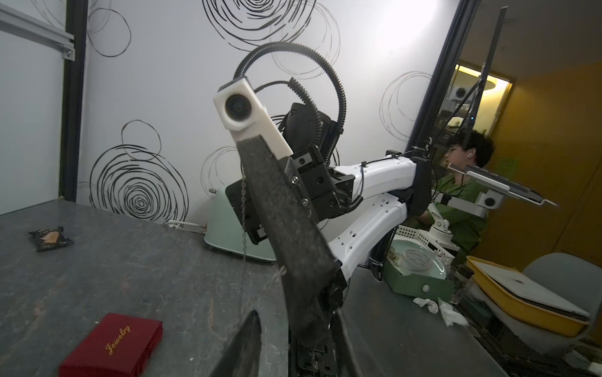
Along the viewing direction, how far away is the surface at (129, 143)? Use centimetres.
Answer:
Maybe 67.4 cm.
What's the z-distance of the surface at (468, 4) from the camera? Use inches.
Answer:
Maybe 24.2 in.
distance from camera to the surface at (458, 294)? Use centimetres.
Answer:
The camera is 72.7 cm from the surface at (458, 294).
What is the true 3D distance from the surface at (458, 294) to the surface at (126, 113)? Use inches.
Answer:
Looks like 45.5 in.
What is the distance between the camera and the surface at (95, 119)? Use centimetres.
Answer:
The depth is 65.4 cm.
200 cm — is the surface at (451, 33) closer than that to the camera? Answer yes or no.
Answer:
yes
